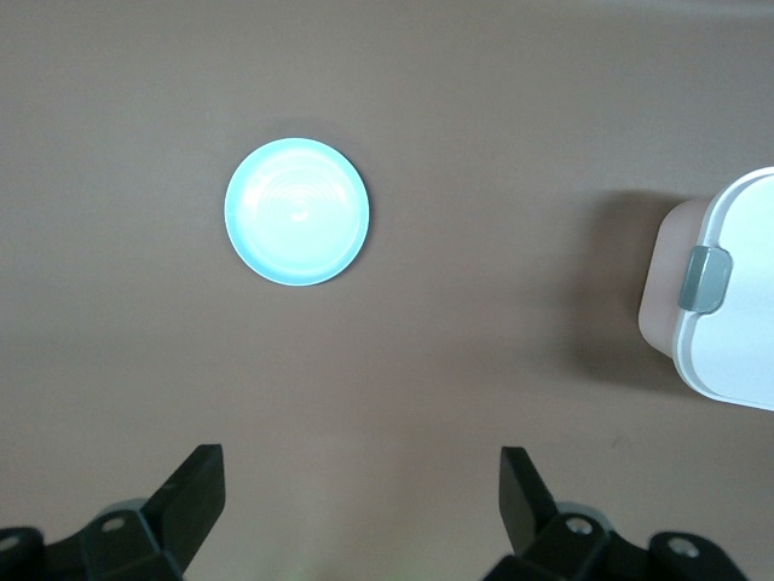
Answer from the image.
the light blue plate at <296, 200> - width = 18.4 cm
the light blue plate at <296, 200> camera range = 60.3 cm
